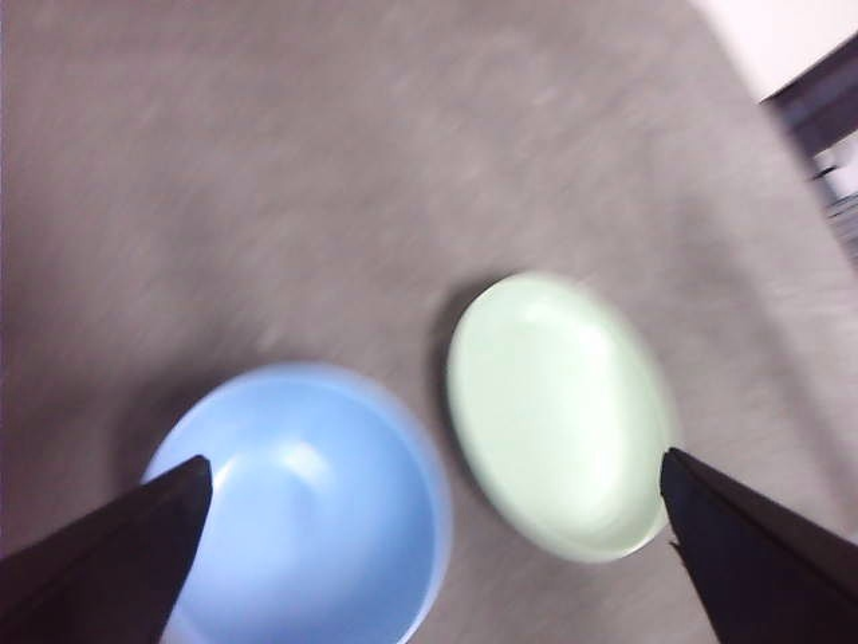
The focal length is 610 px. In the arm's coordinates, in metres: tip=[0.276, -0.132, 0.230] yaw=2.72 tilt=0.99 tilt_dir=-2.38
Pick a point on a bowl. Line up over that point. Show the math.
Bowl: pixel (302, 503)
Going straight down, the gripper lands at: (216, 588)
Offset right in the image ≈ 0.037 m
Offset up in the image ≈ 0.043 m
Image right, in the arm's axes = (cos(yaw), sin(yaw)) = (cos(2.72), sin(2.72)) = (-0.912, 0.409)
Image up, in the arm's axes = (-sin(yaw), cos(yaw)) = (-0.409, -0.912)
Move = offset right · image right + offset up · image up = 0.037 · (-0.912, 0.409) + 0.043 · (-0.409, -0.912) = (-0.051, -0.024) m
New position = tip + move = (0.276, -0.132) + (-0.051, -0.024) = (0.225, -0.156) m
Distance to move = √((-0.051)² + (-0.024)²) = 0.056 m
Lined up to begin with (within 0.02 m)? 0.056 ≥ 0.02, so no
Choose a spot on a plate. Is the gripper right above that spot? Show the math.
Plate: pixel (557, 409)
Going straight down, the gripper lands at: (216, 588)
Offset right in the image ≈ 0.217 m
Offset up in the image ≈ 0.130 m
Image right, in the arm's axes = (cos(yaw), sin(yaw)) = (cos(2.72), sin(2.72)) = (-0.912, 0.409)
Image up, in the arm's axes = (-sin(yaw), cos(yaw)) = (-0.409, -0.912)
Move = offset right · image right + offset up · image up = 0.217 · (-0.912, 0.409) + 0.130 · (-0.409, -0.912) = (-0.251, -0.030) m
New position = tip + move = (0.276, -0.132) + (-0.251, -0.030) = (0.025, -0.162) m
Distance to move = √((-0.251)² + (-0.030)²) = 0.253 m
Lined up (within 0.02 m)? 0.253 ≥ 0.02, so no
